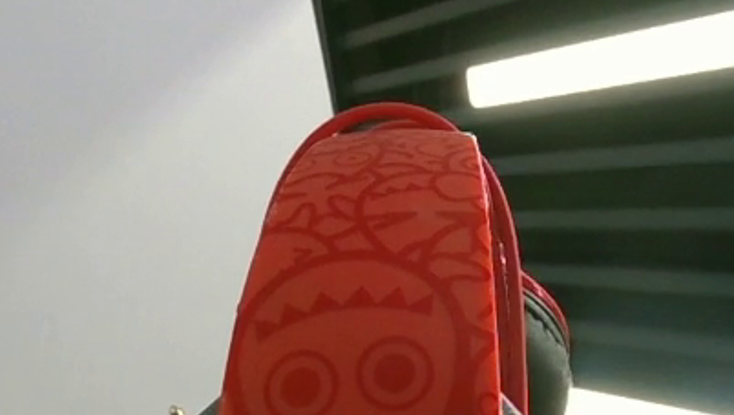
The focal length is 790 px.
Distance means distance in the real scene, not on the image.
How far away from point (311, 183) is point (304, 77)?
0.753 m

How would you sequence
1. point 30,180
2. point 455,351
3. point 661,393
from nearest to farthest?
point 455,351, point 30,180, point 661,393

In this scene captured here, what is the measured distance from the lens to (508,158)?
7.312 feet

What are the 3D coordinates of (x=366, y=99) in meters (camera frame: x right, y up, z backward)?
(0.000, 0.343, -2.621)

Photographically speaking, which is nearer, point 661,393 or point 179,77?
point 179,77

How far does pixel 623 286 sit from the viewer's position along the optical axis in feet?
6.583

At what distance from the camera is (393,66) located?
2.559 m

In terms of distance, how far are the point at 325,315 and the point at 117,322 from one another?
2.242ft

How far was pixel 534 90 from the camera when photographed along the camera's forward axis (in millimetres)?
2092

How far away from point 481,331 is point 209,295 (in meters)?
0.712

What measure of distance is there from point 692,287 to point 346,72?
134.4 centimetres

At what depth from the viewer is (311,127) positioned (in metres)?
0.863

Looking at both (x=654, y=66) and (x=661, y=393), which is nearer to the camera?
(x=654, y=66)

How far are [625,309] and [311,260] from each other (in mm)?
2064

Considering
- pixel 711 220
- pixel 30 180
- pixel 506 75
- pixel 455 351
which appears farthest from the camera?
pixel 506 75

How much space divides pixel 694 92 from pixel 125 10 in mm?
1429

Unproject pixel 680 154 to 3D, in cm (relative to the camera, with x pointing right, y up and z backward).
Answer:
(73.2, 12.3, -183.5)

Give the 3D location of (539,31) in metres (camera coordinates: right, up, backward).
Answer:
(0.465, 0.466, -2.159)

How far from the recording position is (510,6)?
216.5 centimetres

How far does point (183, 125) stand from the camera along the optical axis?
0.788 meters

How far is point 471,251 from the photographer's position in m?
0.110

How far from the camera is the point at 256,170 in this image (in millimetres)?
826
